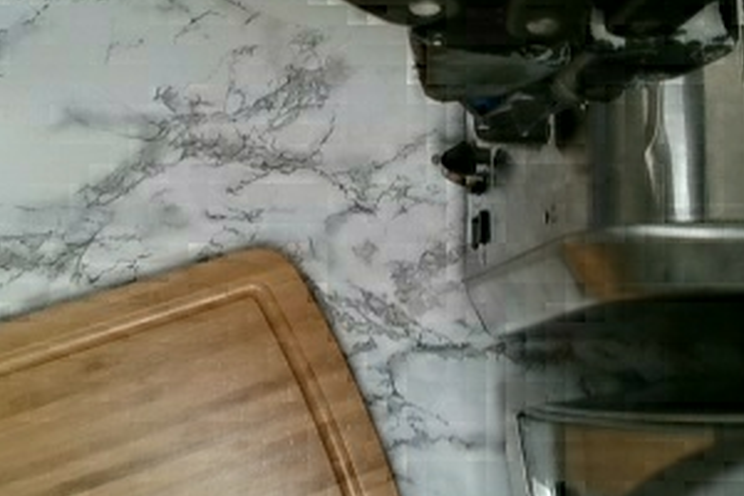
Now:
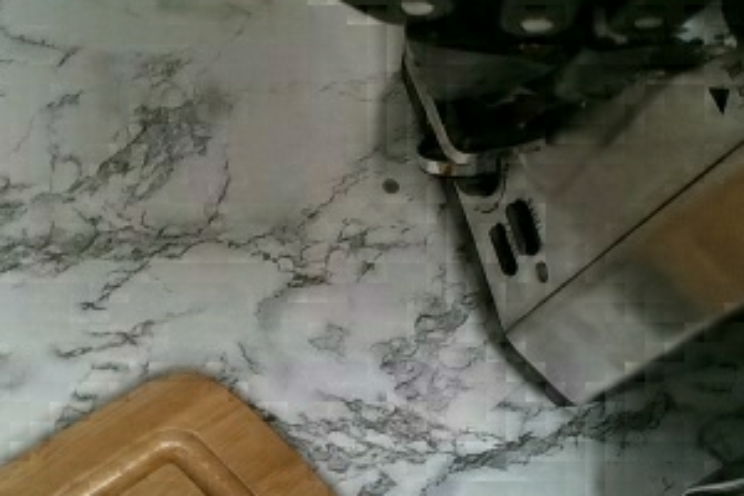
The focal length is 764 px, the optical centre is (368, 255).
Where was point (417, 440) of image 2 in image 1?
[399, 326]
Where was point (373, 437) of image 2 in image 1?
[372, 317]
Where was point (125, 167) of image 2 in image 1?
[270, 105]
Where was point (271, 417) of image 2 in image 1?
[316, 288]
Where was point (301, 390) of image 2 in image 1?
[338, 277]
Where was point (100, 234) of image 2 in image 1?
[246, 147]
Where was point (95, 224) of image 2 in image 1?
[244, 140]
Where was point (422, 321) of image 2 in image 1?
[427, 255]
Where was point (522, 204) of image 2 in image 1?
[486, 215]
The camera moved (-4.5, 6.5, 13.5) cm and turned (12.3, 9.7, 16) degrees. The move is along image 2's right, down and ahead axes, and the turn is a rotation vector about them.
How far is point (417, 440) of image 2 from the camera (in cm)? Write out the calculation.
Same point in image 1: (399, 326)
Lens distortion: small
With the camera's turn undone = (399, 326) rotated by (-12.3, -9.7, -16) degrees = (312, 503)
Parallax in x = 312 - 417 = -105 px
Pixels from centre = 312 - 368 = -56 px
Depth = (focal length · move right - pixels from centre · move ahead) / parallax = (764 · (-4.5) - (-56) · 13.5) / (-105) = (-3438 - (-756)) / (-105) = -2682 / (-105) = 25.5 cm
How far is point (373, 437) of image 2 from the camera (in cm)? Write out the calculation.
Same point in image 1: (372, 317)
Lens distortion: small
With the camera's turn undone = (372, 317) rotated by (-12.3, -9.7, -16) degrees = (282, 503)
Parallax in x = 282 - 373 = -91 px
Pixels from centre = 282 - 368 = -86 px
Depth = (focal length · move right - pixels from centre · move ahead) / parallax = (764 · (-4.5) - (-86) · 13.5) / (-91) = (-3438 - (-1161)) / (-91) = -2277 / (-91) = 25.0 cm
